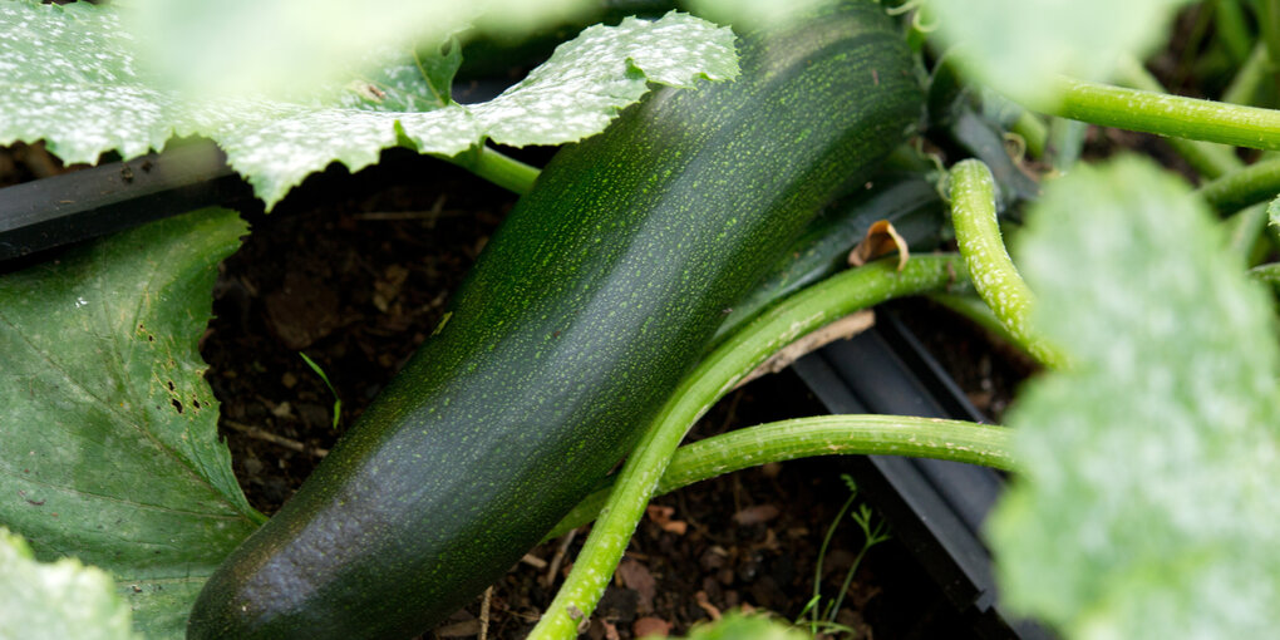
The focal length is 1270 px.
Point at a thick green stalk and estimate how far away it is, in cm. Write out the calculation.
Location: (820, 443)
Opposite edges: (547, 535), (1004, 428)
Size in the image = sqrt((1004 - 547)^2 + (535 - 428)^2) = 469 px
True size: about 16.0 cm
Depth = focal length * true size / size in the image = 1270 * 16.0 / 469 = 43.3 cm
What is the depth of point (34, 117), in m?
0.35
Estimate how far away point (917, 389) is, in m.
0.51
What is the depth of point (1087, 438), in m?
0.27
